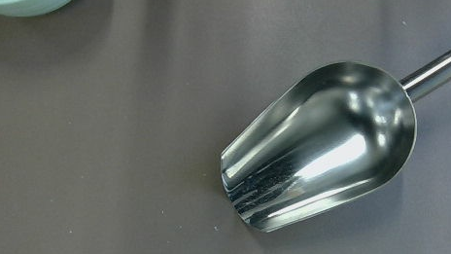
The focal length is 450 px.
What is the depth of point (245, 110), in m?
0.360
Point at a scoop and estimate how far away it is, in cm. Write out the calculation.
Pixel: (324, 149)
Endpoints: (355, 62), (405, 162)
Apparent size = sqrt((405 - 355)**2 + (162 - 62)**2) = 112 px
Actual size ~ 7.8 cm
Distance = focal length * actual size / apparent size = 450 * 7.8 / 112 = 31.3 cm
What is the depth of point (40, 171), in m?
0.362
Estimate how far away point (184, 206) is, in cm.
35.1
